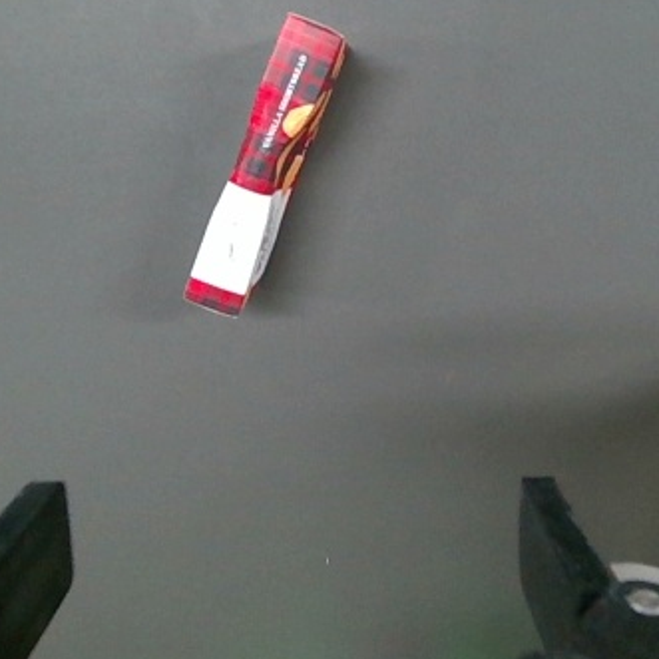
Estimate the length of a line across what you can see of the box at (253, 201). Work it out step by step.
True size ≈ 20.7 cm
Edges: (213, 309), (319, 25)
Apparent size = √((319 − 213)² + (309 − 25)²) = 303 px
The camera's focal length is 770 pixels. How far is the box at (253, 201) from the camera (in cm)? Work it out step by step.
Depth = focal length × true size / apparent size = 770 × 20.7 / 303 = 52.6 cm
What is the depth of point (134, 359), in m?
0.649
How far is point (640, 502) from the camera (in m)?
0.668
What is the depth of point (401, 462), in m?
0.662
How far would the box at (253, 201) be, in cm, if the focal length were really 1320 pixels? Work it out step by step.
Depth = focal length × true size / apparent size = 1320 × 20.7 / 303 = 90.2 cm
